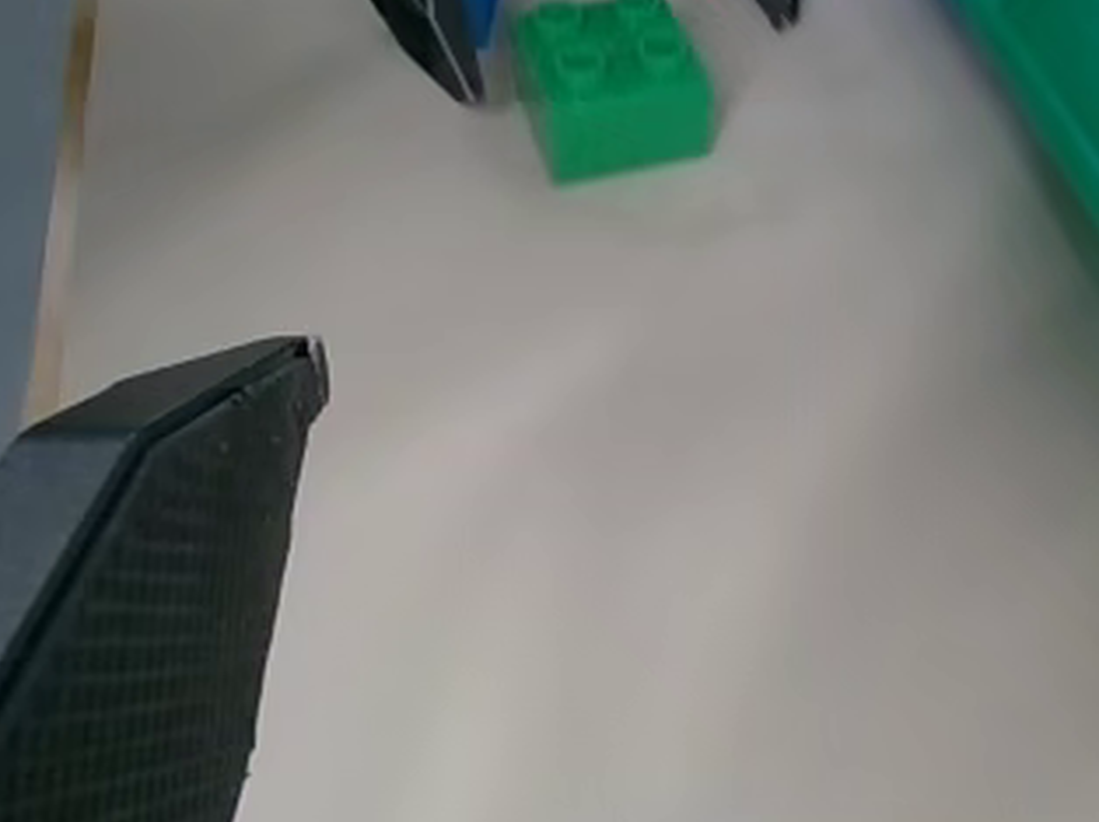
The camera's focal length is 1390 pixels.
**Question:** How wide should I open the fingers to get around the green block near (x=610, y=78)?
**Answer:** Just about 3.4cm.

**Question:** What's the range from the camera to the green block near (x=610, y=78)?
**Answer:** I'd say 25.9cm.

